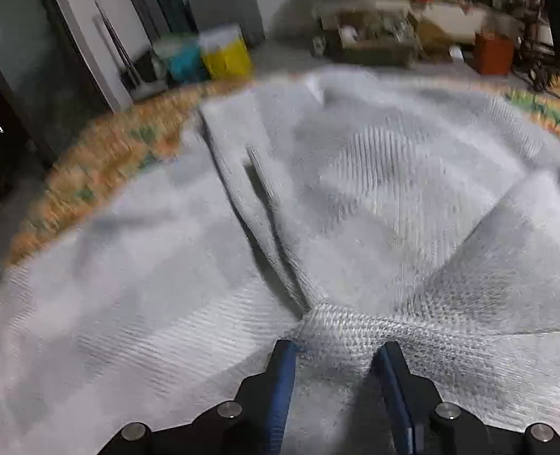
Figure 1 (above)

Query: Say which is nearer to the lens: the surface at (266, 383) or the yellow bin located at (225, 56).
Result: Should be the surface at (266, 383).
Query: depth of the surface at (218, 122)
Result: Around 24.8 centimetres.
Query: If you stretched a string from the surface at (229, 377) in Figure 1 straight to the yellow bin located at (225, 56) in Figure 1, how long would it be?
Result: Just about 206.3 centimetres.
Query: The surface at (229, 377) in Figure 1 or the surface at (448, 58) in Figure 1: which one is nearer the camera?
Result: The surface at (229, 377) in Figure 1 is in front.
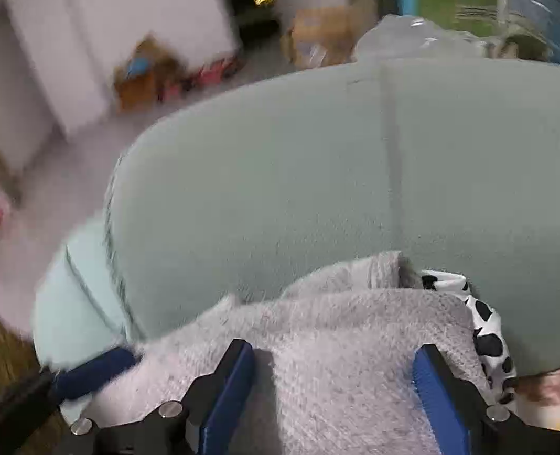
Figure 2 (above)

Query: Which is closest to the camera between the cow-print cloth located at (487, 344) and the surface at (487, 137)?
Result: The cow-print cloth located at (487, 344) is the nearer one.
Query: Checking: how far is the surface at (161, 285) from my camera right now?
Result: 19.0 centimetres from the camera.
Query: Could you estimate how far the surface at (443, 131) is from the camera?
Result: I'd say 15.3 centimetres.
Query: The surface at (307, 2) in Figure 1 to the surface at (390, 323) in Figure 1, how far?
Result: Roughly 260.0 centimetres in a straight line.
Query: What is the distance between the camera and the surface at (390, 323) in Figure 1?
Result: Approximately 11.3 centimetres.
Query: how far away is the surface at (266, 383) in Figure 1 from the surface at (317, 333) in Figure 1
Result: My estimate is 3.5 centimetres.
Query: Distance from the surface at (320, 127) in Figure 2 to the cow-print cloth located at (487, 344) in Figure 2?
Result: 14.0 centimetres or so.
